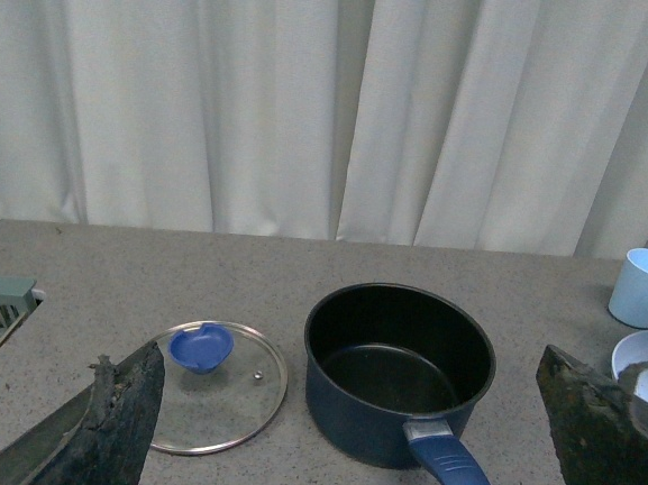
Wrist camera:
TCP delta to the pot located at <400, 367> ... 9 cm right / 26 cm down / 29 cm forward
